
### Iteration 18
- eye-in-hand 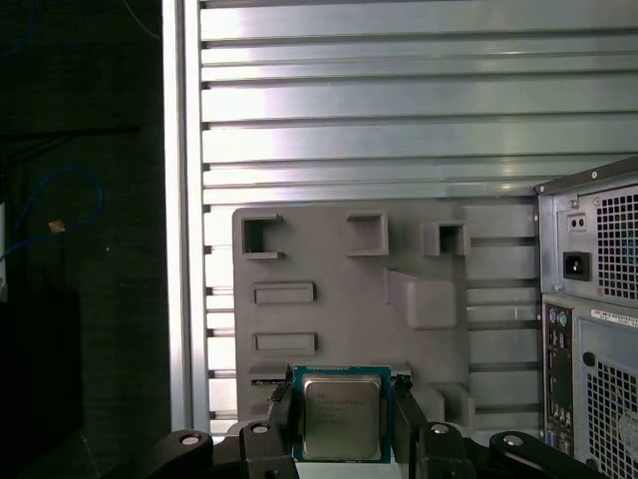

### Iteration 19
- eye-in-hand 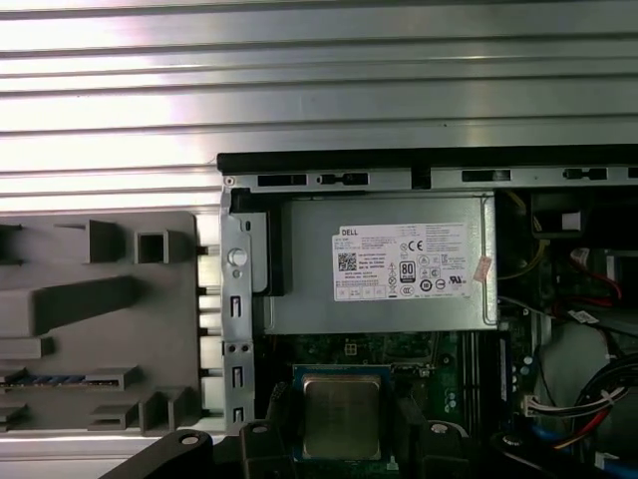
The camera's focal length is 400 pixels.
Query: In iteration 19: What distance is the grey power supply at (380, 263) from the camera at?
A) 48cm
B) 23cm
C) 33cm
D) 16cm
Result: B)
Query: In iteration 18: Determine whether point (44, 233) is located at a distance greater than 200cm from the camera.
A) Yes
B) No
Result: B)
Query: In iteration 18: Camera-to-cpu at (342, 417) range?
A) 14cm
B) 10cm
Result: A)
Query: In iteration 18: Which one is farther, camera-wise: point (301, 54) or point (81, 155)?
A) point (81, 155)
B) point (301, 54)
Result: A)
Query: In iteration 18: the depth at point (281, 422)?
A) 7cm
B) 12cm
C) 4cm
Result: B)
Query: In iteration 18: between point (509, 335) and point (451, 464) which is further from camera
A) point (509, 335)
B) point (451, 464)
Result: A)
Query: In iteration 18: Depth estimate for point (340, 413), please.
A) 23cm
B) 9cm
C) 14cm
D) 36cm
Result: C)
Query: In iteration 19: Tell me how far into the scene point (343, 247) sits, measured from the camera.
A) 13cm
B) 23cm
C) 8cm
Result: B)
